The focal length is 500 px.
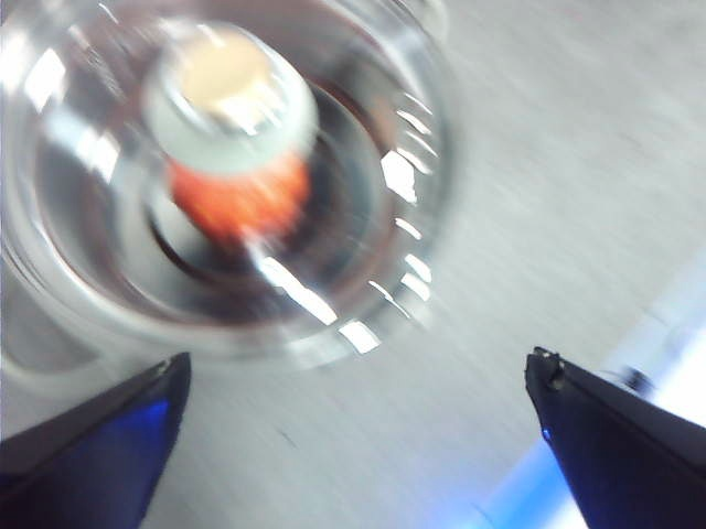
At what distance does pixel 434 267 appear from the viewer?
412mm

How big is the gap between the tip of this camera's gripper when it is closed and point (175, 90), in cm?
14.3

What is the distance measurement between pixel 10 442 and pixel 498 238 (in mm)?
397

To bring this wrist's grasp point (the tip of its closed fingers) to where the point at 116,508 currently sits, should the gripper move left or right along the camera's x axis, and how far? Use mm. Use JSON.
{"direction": "left", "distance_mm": 25}

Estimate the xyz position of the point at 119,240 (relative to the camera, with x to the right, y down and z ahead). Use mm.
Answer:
(-156, -16, 324)

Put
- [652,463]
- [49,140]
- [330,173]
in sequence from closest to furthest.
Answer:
1. [652,463]
2. [49,140]
3. [330,173]

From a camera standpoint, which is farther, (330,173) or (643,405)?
(330,173)

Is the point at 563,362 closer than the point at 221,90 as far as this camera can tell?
Yes

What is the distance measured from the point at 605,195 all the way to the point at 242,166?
1.142 ft

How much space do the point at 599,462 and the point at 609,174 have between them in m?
0.43

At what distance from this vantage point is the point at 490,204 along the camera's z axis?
1.412 ft

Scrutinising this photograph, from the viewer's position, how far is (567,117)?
1.502ft

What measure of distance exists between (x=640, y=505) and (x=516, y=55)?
0.48m

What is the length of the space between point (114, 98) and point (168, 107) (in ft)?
0.40

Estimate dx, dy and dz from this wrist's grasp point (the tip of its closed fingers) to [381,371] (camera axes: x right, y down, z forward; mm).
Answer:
(16, 56, 257)

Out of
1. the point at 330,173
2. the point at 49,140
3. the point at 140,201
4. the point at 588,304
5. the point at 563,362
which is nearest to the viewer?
the point at 563,362

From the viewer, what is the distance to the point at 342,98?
0.35 m

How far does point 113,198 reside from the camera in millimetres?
326

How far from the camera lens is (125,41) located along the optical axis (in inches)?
11.33

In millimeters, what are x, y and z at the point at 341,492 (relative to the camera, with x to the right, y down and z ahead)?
(-15, 167, 369)

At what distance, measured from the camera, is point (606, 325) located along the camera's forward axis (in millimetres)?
426

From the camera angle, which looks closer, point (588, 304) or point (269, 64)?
point (269, 64)

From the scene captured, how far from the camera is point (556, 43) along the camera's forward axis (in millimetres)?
471

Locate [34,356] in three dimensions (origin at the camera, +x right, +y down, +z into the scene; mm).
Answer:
(-229, 64, 353)

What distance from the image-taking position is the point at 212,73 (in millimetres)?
208

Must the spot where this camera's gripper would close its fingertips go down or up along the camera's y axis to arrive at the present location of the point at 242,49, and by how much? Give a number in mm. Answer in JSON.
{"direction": "up", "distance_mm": 118}

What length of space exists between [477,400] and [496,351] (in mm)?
43
